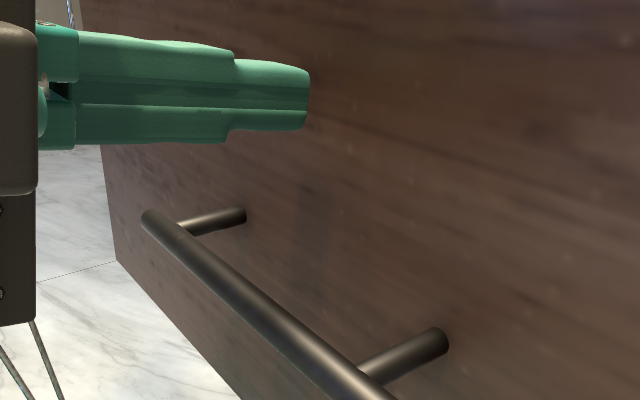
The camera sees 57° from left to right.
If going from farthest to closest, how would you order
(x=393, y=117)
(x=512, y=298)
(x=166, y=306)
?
(x=166, y=306), (x=393, y=117), (x=512, y=298)

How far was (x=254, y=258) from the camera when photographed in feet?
0.934

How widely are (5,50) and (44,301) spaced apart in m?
1.574

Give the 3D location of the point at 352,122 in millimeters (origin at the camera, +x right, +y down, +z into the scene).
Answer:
(11, -27, 200)

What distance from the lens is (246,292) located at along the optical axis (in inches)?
8.09

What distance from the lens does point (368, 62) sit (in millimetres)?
187

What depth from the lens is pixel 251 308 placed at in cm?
19.9

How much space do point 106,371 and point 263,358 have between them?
107.5 cm

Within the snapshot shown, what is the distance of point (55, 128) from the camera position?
0.144 meters

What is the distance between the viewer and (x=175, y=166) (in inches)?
13.46

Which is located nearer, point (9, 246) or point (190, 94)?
point (9, 246)

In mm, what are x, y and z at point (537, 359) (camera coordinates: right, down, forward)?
(59, 43, 159)

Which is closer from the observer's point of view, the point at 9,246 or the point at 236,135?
the point at 9,246

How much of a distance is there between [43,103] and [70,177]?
8.100ft

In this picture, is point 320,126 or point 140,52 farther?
point 320,126

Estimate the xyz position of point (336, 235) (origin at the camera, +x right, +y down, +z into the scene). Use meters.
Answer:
(0.006, 0.014, 0.223)

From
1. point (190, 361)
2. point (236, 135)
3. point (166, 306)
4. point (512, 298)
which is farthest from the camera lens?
point (190, 361)

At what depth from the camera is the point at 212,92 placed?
16.9 centimetres

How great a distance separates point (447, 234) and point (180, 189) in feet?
0.681

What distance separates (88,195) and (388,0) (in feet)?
7.261

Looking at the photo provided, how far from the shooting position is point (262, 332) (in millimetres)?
193

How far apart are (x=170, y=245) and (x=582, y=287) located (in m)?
0.166

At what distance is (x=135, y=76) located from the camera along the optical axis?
15.3cm
